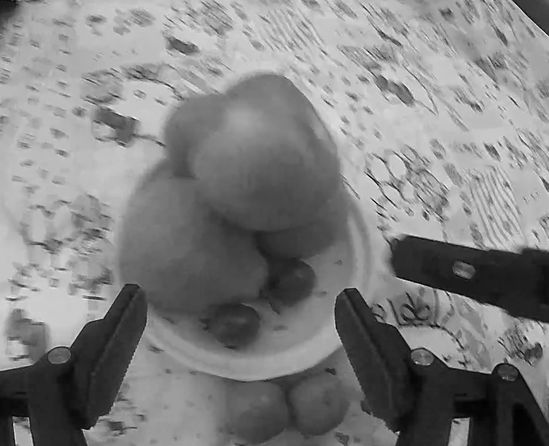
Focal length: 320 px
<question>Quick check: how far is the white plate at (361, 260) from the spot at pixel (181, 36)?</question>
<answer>around 346 mm</answer>
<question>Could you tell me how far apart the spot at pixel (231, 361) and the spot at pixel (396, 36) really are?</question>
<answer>around 539 mm</answer>
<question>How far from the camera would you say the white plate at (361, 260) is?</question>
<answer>around 250 mm</answer>
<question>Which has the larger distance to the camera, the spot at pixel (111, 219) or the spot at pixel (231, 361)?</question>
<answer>the spot at pixel (111, 219)</answer>
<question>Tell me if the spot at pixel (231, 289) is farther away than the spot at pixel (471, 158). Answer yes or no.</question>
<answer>no</answer>
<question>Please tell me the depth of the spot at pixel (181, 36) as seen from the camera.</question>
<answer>around 357 mm</answer>
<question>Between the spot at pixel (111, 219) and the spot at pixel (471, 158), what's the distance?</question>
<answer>around 400 mm</answer>
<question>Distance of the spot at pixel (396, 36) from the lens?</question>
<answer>around 458 mm</answer>
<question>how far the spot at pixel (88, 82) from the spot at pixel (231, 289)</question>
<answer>around 282 mm</answer>
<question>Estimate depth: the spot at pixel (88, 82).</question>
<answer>around 292 mm</answer>
